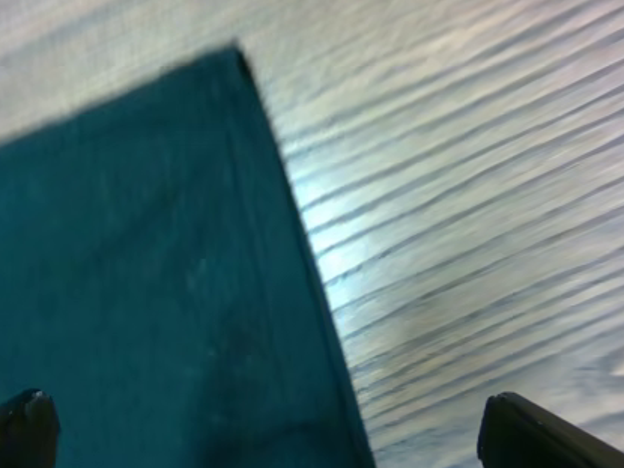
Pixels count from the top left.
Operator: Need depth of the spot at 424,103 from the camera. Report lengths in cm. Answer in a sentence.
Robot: From the lens, the spot at 424,103 is about 18.3 cm away.
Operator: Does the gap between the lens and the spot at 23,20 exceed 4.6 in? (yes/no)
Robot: Yes.
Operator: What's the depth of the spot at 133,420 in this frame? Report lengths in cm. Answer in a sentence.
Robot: The depth of the spot at 133,420 is 16.7 cm.
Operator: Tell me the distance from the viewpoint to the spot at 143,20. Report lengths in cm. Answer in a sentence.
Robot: The spot at 143,20 is at a depth of 19.5 cm.
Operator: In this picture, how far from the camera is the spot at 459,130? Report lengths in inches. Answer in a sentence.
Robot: The distance from the camera to the spot at 459,130 is 7.1 in.
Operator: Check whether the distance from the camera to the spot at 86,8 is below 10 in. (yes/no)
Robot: Yes.
